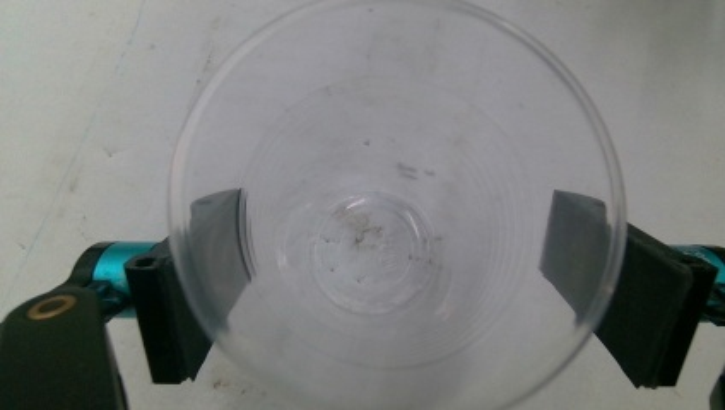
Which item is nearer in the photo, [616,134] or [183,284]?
[183,284]

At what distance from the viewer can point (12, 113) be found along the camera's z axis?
0.158 metres

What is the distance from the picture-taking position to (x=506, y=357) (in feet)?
0.456

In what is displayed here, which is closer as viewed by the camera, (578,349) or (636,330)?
(636,330)

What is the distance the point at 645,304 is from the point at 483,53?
5.31 inches

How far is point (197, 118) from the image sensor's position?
15.9 cm

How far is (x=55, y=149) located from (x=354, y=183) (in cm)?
12.7

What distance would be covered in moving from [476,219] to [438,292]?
3.4 centimetres

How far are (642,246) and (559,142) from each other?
0.101 m

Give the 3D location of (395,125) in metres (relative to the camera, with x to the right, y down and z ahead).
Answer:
(0.014, -0.035, 0.161)

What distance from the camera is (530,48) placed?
0.567 ft

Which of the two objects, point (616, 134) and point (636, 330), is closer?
point (636, 330)

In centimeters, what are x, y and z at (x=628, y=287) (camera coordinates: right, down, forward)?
(5.4, 1.7, 7.5)

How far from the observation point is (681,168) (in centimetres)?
16.0

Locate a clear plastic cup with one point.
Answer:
[394,205]

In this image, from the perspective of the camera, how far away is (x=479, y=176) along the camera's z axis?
156mm

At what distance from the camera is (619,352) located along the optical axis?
0.075m

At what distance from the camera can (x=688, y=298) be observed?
0.064 m
